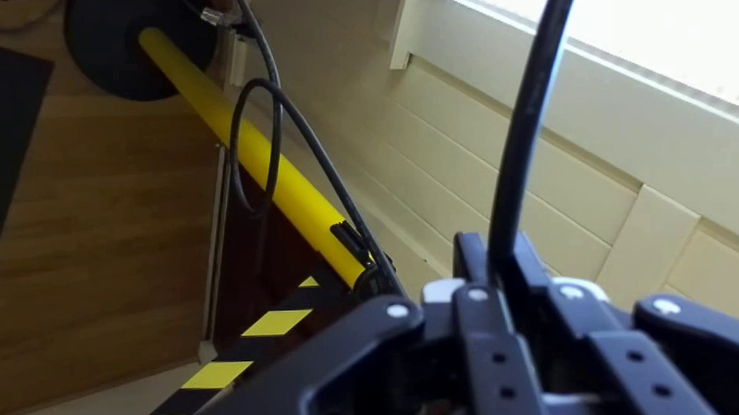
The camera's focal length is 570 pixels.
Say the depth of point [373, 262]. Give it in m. Around 0.774 m.
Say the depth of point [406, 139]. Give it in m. Around 1.032 m.
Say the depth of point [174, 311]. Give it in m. Around 2.033 m.
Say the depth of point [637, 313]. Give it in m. Around 0.123 m.
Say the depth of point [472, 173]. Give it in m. Around 0.902 m.
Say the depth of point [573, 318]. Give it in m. Around 0.117 m.
